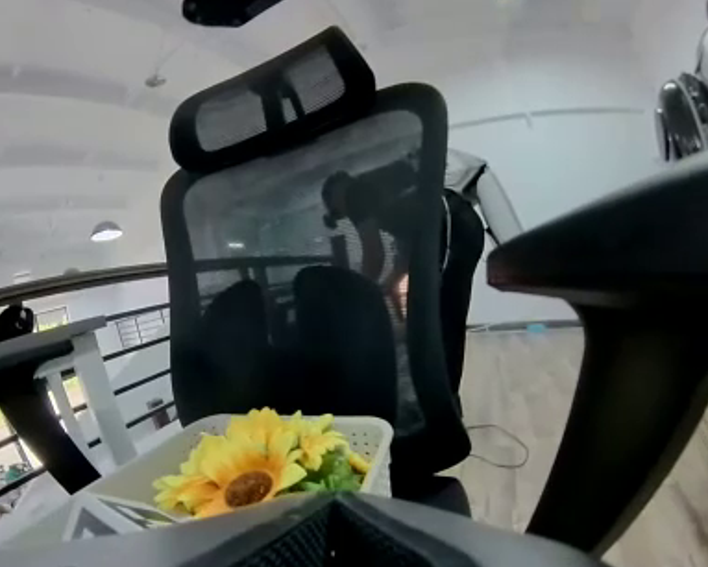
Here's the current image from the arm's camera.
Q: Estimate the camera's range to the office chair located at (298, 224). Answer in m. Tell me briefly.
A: About 0.407 m from the camera.
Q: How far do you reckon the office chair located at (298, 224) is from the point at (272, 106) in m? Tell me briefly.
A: About 0.212 m.
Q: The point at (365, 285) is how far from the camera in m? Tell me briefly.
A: 0.360 m or so.
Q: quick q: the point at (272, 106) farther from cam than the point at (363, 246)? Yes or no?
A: Yes
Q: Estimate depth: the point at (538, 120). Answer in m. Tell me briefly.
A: I'd estimate 2.385 m.
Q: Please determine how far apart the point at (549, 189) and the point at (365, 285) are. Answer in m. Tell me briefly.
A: Close to 2.928 m.
